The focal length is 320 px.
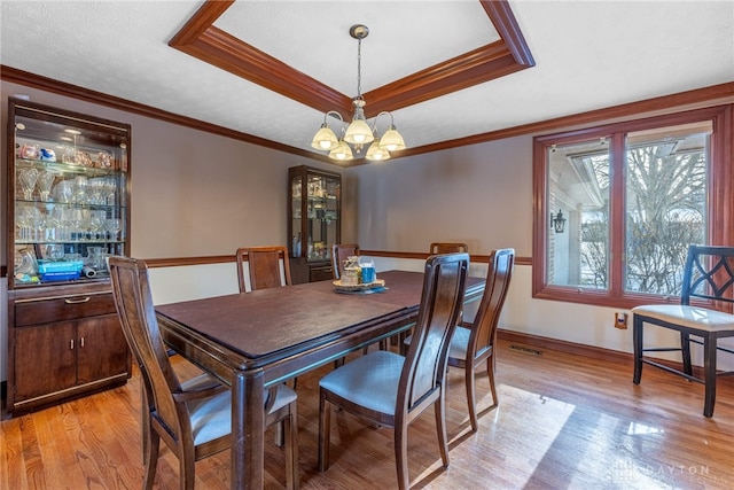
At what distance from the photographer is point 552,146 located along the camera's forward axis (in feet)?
10.8

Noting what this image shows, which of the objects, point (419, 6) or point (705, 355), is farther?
point (705, 355)

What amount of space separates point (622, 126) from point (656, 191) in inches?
25.1

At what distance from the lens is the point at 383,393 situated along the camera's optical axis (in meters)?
1.44

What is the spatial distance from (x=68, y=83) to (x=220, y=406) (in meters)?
2.69

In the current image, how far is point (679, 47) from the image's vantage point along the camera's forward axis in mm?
1939

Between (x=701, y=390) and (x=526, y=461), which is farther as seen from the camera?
(x=701, y=390)

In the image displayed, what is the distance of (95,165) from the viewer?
2451 millimetres

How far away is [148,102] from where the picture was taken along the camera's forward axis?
2.75 metres

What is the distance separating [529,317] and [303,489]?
2756 millimetres

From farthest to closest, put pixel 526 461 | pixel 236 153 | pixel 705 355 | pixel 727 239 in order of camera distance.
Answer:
pixel 236 153, pixel 727 239, pixel 705 355, pixel 526 461

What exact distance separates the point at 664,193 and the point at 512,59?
6.33ft

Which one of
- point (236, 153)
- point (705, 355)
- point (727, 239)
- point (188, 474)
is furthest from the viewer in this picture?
point (236, 153)

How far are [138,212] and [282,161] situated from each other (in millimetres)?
1711

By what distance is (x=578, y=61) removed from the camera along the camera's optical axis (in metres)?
2.11

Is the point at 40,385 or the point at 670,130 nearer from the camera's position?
the point at 40,385

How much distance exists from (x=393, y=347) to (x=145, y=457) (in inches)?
88.7

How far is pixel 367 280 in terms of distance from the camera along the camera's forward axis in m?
2.20

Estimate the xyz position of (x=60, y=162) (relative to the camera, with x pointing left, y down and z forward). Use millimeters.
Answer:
(2187, -589, 2311)

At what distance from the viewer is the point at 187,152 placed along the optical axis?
3174 mm

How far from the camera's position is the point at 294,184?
4.11 metres

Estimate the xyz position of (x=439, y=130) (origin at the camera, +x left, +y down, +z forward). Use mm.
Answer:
(-775, -1220, 3449)

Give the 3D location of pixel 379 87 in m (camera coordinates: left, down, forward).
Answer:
(-0.10, -1.27, 2.62)
